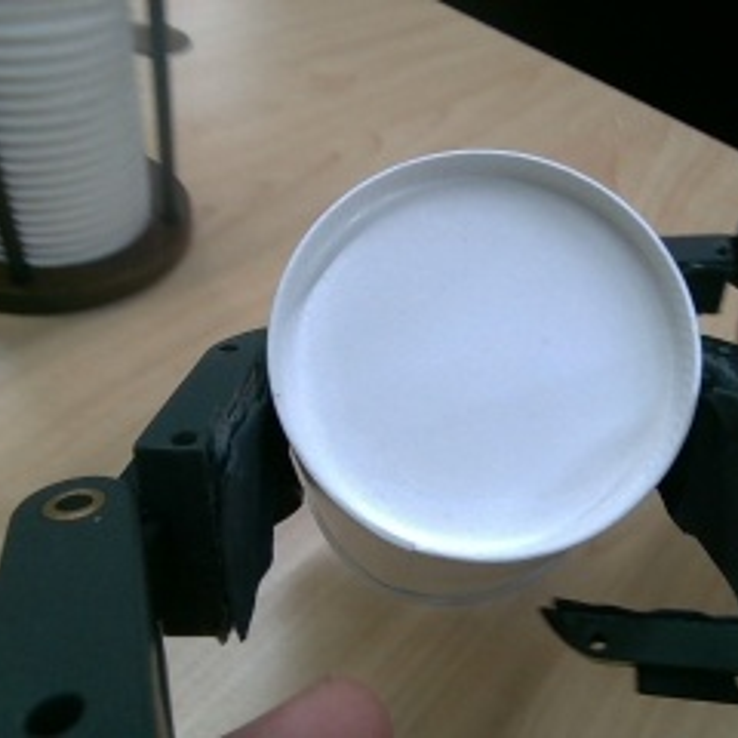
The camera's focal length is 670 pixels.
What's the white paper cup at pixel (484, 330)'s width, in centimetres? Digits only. 5.8
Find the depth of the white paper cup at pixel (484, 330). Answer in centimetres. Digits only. 9.2
